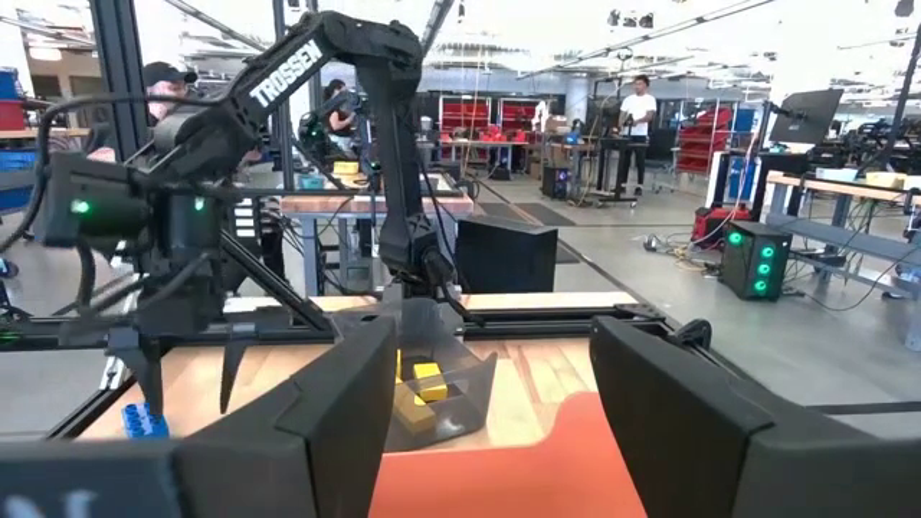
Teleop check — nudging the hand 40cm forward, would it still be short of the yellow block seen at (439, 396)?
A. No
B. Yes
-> A
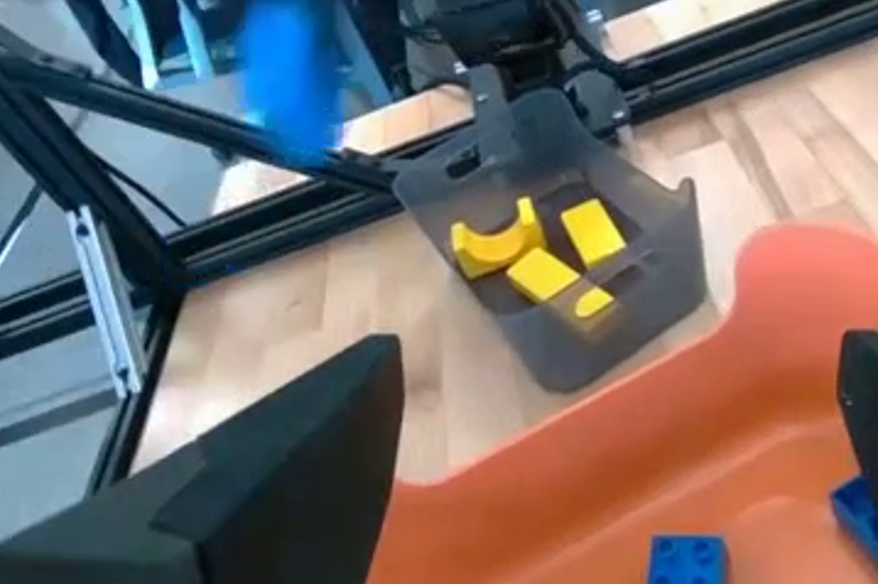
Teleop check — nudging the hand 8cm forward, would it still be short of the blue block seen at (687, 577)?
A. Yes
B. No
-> A
